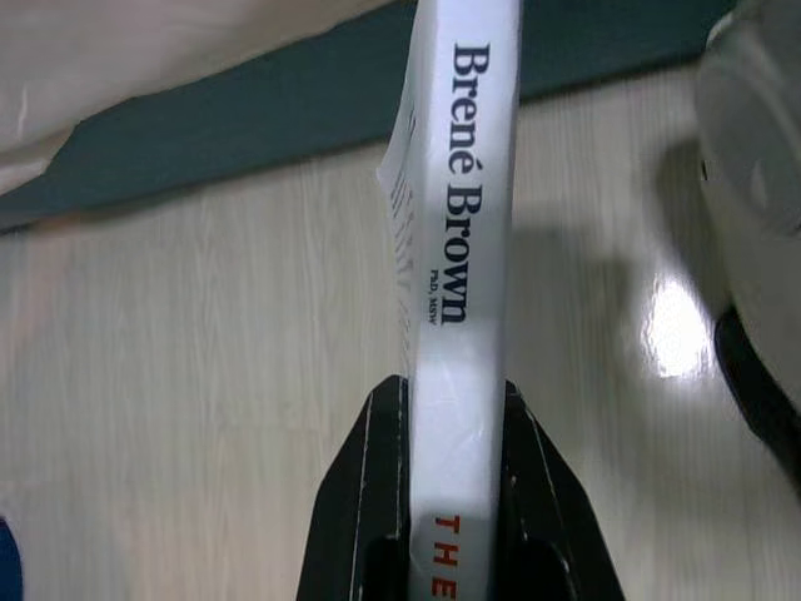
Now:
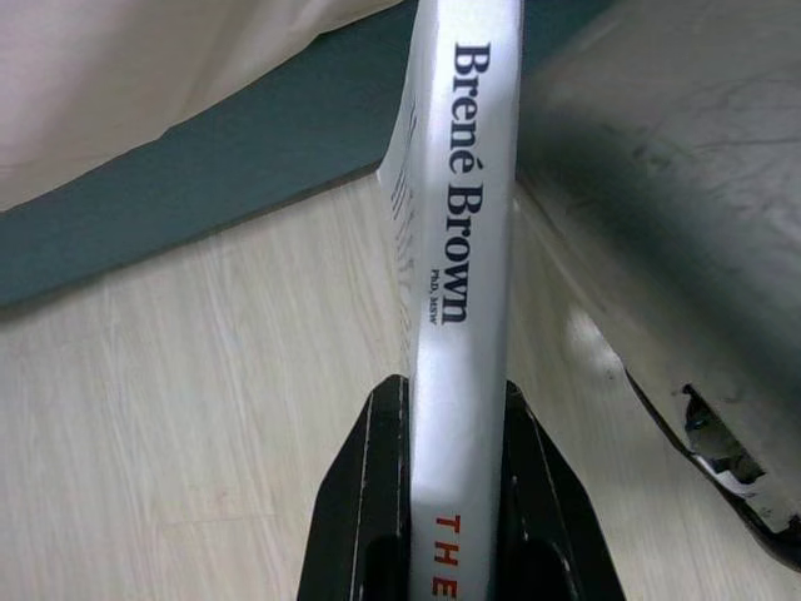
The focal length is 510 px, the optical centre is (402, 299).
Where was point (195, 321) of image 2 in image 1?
[286, 240]
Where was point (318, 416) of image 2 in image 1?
[390, 346]
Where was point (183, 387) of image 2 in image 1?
[264, 301]
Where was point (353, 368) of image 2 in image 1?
hidden
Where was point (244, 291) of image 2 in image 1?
[338, 217]
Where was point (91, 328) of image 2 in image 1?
[186, 234]
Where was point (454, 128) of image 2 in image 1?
moved
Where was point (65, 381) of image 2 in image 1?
[155, 280]
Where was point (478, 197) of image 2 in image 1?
moved
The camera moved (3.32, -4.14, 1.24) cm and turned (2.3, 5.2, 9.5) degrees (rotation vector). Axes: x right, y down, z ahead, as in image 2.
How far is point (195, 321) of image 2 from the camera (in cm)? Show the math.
In image 1: (286, 240)
Lens distortion: small
Corrected for the turn = (286, 240) rotated by (-2.3, -5.2, -9.5) degrees = (230, 284)
Parallax in y = 284 − 321 = -37 px
Pixels from centre = 284 − 299 = -15 px
Depth = (focal length × move down − pixels from centre × move ahead) ÷ parallax = (510 × (-4.14) − (-15) × 1.24) ÷ (-37) = (-2111.4 − (-18.6)) ÷ (-37) = -2092.8 ÷ (-37) = 56.6 cm
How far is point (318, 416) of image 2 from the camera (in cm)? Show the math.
In image 1: (390, 346)
Lens distortion: small
Corrected for the turn = (390, 346) rotated by (-2.3, -5.2, -9.5) degrees = (353, 372)
Parallax in y = 372 − 416 = -44 px
Pixels from centre = 372 − 299 = 73 px
Depth = (focal length × move down − pixels from centre × move ahead) ÷ parallax = (510 × (-4.14) − 73 × 1.24) ÷ (-44) = (-2111.4 − 90.52) ÷ (-44) = -2201.92 ÷ (-44) = 50.0 cm
